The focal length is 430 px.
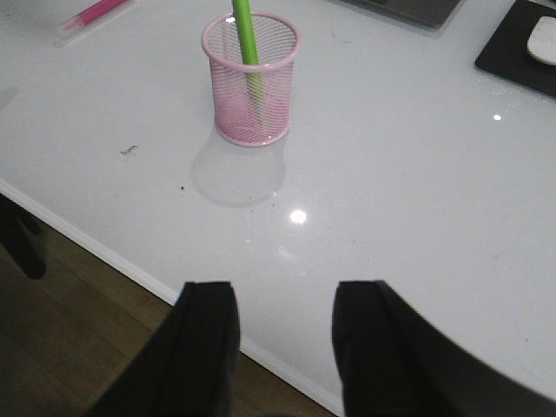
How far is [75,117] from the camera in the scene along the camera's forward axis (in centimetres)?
46.3

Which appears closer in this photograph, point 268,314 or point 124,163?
point 268,314

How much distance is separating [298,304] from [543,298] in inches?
8.04

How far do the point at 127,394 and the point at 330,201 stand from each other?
346 mm

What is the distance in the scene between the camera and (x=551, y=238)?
0.39 metres

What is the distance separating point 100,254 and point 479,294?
0.32m

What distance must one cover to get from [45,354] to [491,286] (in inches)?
40.24

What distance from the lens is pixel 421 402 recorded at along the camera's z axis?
7.3 cm

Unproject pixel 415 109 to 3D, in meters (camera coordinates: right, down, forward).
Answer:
(0.161, -0.103, 0.494)

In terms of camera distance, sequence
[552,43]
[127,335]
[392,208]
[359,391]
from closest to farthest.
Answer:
[359,391], [392,208], [552,43], [127,335]

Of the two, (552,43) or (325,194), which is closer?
(325,194)

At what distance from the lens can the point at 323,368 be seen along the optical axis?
12.45 inches

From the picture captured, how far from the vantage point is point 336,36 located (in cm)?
57.4

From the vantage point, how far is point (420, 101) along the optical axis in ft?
1.65

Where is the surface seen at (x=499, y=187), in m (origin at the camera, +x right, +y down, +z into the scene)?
(0.223, -0.011, 0.429)

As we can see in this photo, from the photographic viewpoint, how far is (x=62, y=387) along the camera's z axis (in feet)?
3.21

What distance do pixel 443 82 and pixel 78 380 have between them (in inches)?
38.51

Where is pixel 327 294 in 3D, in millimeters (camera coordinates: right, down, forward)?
(43, 79, 352)

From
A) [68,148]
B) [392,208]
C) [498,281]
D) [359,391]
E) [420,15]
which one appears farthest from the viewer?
[420,15]

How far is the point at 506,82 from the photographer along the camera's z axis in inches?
20.90

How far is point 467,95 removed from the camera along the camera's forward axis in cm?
51.3

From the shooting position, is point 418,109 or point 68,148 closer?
point 68,148

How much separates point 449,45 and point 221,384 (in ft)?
1.96
